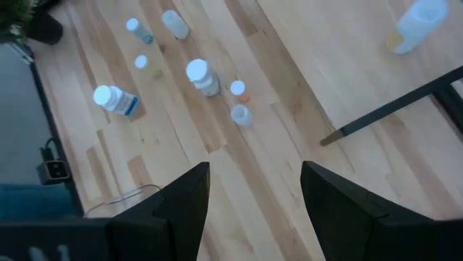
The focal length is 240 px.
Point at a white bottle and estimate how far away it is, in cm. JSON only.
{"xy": [119, 101], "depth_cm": 47.3}
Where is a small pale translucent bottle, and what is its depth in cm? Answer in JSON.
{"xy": [425, 15], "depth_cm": 22.8}
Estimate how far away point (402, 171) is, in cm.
39.7
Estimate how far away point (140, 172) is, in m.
0.505
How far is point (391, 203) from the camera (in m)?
0.067
